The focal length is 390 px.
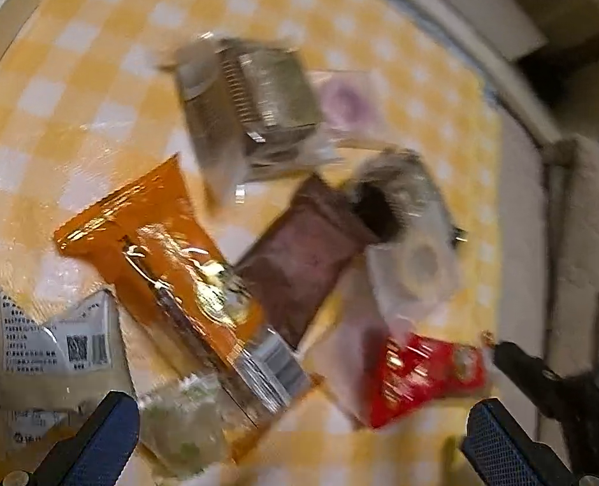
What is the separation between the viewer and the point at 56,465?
6.3 centimetres

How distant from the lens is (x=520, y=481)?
0.07 meters

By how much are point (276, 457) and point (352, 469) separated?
5.6cm

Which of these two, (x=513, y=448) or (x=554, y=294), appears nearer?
(x=513, y=448)

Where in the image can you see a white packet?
(47, 357)

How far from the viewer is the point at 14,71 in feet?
0.52

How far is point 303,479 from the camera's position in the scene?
0.20m

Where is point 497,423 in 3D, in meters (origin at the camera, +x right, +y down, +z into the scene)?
(0.049, 0.043, 0.080)

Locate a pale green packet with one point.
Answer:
(184,430)

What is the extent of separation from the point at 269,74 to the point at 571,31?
608 mm

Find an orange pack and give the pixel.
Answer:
[174, 274]

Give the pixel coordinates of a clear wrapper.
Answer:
(413, 248)

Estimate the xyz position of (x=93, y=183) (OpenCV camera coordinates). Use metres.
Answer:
(-0.101, -0.031, 0.175)

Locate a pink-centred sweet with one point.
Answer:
[346,105]

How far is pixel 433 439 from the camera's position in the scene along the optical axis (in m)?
0.26

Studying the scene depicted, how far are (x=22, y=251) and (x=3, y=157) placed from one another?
0.166ft

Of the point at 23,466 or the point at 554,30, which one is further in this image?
the point at 554,30

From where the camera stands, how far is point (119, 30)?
7.82 inches

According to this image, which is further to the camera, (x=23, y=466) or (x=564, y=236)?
(x=564, y=236)

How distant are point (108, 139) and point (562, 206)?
50.8 centimetres

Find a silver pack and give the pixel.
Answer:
[251,108]

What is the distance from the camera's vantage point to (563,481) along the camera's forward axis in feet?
0.18

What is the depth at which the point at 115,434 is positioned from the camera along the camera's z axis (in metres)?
0.09
